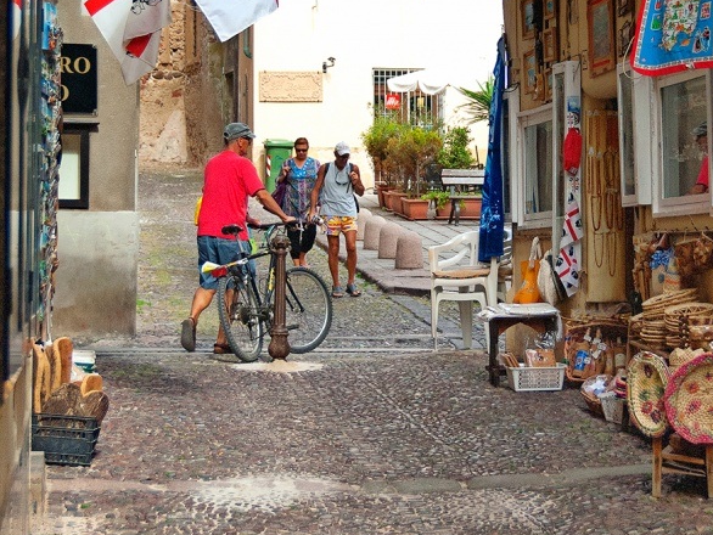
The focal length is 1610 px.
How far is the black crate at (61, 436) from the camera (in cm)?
832.0
